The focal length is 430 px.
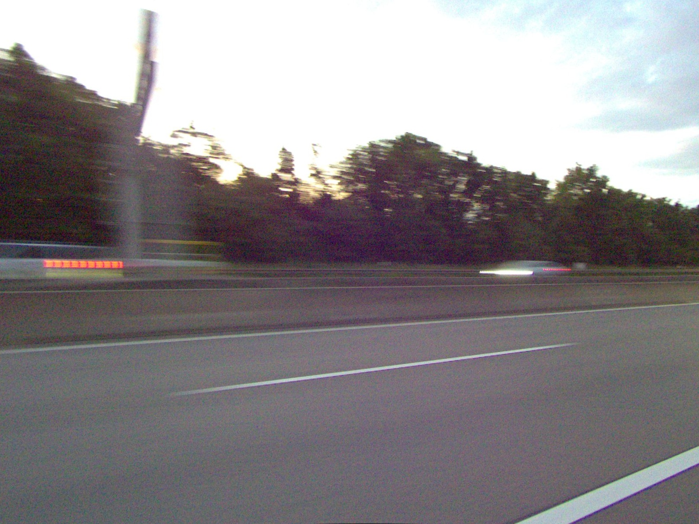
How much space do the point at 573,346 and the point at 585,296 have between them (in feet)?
28.6

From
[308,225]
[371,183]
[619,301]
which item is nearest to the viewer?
[619,301]

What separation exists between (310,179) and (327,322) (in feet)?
114

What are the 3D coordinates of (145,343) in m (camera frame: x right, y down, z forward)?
(-3.51, 1.36, 7.58)

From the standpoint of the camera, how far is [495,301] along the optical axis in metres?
13.0

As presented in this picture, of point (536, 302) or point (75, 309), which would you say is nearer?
point (75, 309)

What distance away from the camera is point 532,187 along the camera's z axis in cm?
5495

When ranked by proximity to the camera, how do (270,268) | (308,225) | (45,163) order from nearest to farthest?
(270,268)
(45,163)
(308,225)

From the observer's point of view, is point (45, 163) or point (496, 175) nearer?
point (45, 163)

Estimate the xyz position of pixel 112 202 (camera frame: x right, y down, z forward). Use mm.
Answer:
(-15172, -3665, 28514)

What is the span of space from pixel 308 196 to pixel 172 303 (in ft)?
127

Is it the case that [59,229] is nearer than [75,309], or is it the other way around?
[75,309]

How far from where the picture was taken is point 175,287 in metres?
9.70

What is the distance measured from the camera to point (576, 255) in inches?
2283

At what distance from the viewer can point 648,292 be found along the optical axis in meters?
17.3

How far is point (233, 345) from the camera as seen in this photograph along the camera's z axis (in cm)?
770

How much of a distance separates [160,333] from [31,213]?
98.7 feet

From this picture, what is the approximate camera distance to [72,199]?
1262 inches

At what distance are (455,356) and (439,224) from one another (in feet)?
129

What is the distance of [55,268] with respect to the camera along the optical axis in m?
18.7

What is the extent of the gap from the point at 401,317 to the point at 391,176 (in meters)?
39.8

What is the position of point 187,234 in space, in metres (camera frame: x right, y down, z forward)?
(-12.57, -2.05, 34.25)

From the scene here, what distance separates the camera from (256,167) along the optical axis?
4179cm
